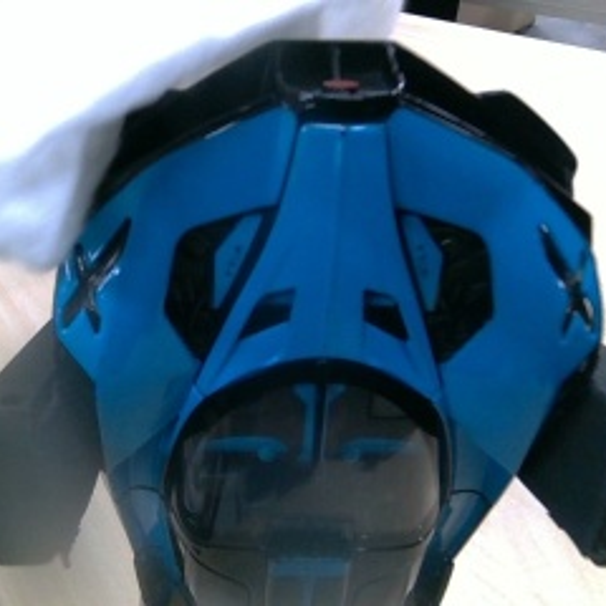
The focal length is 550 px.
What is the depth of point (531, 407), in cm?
7.1
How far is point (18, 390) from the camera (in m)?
0.069
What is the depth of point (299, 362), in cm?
6.3
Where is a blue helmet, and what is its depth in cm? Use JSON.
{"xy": [329, 316], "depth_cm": 6.2}
